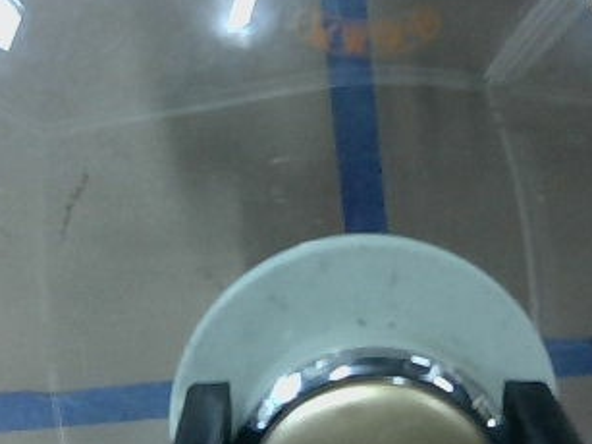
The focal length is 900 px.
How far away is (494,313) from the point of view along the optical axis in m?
0.156

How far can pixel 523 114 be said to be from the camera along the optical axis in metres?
0.207

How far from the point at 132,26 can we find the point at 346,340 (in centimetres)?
9.9

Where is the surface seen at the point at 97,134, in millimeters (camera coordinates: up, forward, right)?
(21, 212, -46)

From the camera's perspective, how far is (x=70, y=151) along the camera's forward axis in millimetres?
213

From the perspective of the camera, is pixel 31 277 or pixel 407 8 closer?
pixel 407 8

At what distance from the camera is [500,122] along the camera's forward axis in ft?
0.682

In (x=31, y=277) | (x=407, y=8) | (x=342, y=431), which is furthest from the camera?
(x=31, y=277)

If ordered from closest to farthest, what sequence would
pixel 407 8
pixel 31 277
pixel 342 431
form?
pixel 342 431 → pixel 407 8 → pixel 31 277

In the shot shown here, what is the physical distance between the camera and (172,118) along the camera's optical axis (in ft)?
0.691

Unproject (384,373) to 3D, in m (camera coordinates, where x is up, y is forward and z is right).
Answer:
(-0.022, 0.134, 0.013)

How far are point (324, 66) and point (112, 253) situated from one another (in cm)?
6.9

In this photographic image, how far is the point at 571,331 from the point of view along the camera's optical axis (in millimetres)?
222

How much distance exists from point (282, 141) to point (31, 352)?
0.274 feet

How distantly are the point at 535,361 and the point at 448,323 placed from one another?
0.067 ft

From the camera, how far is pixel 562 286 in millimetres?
219

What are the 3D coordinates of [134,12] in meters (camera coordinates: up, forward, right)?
(0.047, 0.204, -0.036)

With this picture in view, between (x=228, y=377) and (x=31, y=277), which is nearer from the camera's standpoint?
(x=228, y=377)

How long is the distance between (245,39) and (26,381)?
4.07 inches

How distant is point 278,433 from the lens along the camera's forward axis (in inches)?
5.29

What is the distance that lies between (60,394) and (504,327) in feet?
0.408

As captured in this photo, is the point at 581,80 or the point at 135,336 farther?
the point at 135,336

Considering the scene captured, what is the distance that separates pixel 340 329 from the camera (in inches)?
5.71
